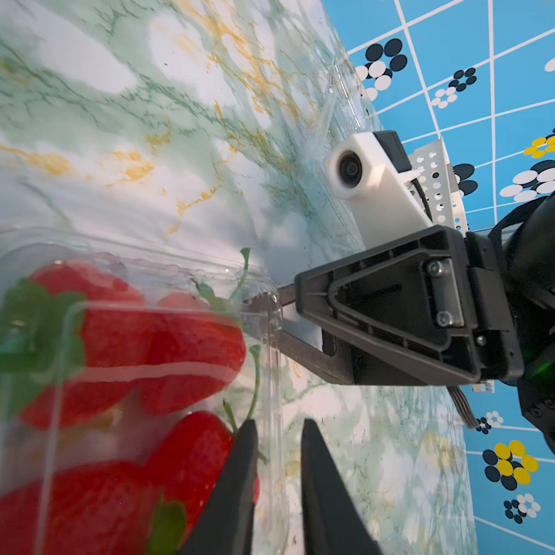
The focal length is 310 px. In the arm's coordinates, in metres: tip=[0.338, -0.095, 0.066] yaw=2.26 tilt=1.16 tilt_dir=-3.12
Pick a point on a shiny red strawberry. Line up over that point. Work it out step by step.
Shiny red strawberry: at (213, 363)
Spot straight below the gripper: (175, 424)
Error right in the image ~ 0.009 m
Error up in the image ~ 0.022 m
Image right, in the arm's axes = (cos(yaw), sin(yaw)) = (cos(2.26), sin(2.26)) = (-0.636, 0.772)
Image up, in the arm's axes = (-sin(yaw), cos(yaw)) = (-0.772, -0.636)
Move = error right * image right + error up * image up = 0.009 * (-0.636, 0.772) + 0.022 * (-0.772, -0.636) = (-0.023, -0.007) m
New position = tip + move = (0.338, -0.095) + (-0.023, -0.007) = (0.315, -0.102) m
Distance to move = sqrt((-0.023)**2 + (-0.007)**2) = 0.024 m
Lined up to begin with (within 0.02 m)? 0.024 >= 0.02, so no
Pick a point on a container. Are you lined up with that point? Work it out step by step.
Container: at (25, 432)
Spot straight below the gripper: (175, 424)
Error right in the image ~ -0.047 m
Error up in the image ~ 0.003 m
Image right, in the arm's axes = (cos(yaw), sin(yaw)) = (cos(2.26), sin(2.26)) = (-0.636, 0.772)
Image up, in the arm's axes = (-sin(yaw), cos(yaw)) = (-0.772, -0.636)
Move = error right * image right + error up * image up = -0.047 * (-0.636, 0.772) + 0.003 * (-0.772, -0.636) = (0.028, -0.038) m
New position = tip + move = (0.338, -0.095) + (0.028, -0.038) = (0.366, -0.133) m
Distance to move = sqrt(0.028**2 + (-0.038)**2) = 0.047 m
Lined up (within 0.02 m)? 0.047 >= 0.02, so no
